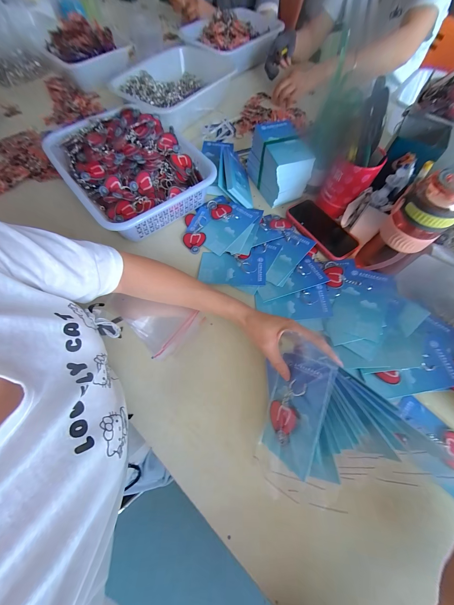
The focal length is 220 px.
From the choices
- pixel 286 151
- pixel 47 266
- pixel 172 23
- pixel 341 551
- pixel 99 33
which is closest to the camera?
pixel 47 266

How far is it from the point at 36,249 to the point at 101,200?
32.0 centimetres

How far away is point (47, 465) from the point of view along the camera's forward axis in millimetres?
182

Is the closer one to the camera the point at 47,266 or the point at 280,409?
the point at 47,266

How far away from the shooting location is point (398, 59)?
621mm

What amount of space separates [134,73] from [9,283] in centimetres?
83.7

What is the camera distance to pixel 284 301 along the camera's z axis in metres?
0.422

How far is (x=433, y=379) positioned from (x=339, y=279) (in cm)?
21.1

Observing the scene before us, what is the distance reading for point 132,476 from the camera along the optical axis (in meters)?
0.454

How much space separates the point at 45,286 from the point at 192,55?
3.269 feet

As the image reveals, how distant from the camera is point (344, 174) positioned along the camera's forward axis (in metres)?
0.436

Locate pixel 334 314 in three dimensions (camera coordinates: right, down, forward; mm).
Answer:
(196, 22, 400)

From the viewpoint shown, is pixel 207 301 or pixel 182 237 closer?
pixel 207 301

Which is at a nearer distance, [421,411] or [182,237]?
[421,411]

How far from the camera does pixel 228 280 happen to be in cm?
44.1

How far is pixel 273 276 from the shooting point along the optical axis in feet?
1.434

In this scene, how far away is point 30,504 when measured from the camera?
16.0 cm

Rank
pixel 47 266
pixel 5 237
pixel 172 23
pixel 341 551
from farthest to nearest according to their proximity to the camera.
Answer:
pixel 172 23 → pixel 341 551 → pixel 47 266 → pixel 5 237

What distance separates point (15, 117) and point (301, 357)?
1151mm

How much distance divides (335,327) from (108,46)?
1212mm

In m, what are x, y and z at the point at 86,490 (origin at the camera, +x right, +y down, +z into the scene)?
(-0.127, 0.170, 0.197)

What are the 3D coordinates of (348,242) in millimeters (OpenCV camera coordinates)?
(278, -138, 500)

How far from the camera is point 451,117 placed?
1.382ft
